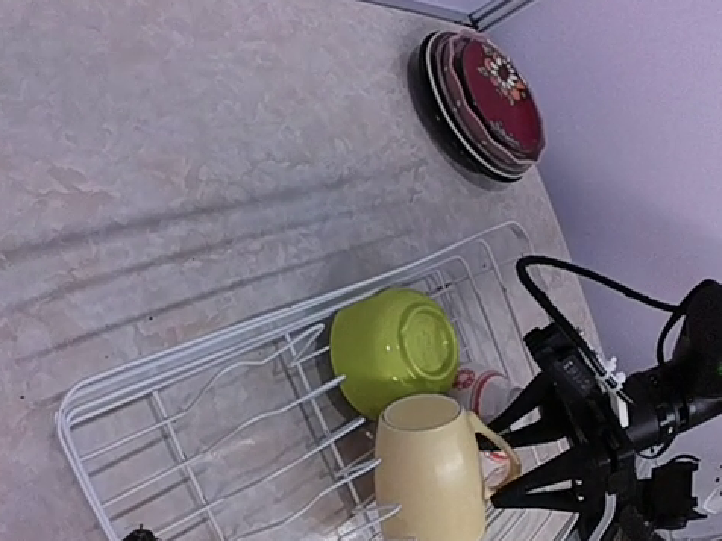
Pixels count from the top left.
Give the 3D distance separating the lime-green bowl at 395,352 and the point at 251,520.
15.8 cm

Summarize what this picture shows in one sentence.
A black robotic gripper is at the handle of a cream mug in a white wire dish rack, with a green bowl beside it and a stack of dishes nearby.

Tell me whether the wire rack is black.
No, it's white.

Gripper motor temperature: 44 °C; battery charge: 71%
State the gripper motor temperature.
44 °C

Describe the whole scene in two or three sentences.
A white wire dish rack sits on a pale, mottled countertop and holds an upturned green bowl, a cream mug and a white item with red decoration. A black gripper reaches in from the right by the mug's handle. Farther back, a stack of dishes topped by a dark red one with a floral design sits near a pale wall.

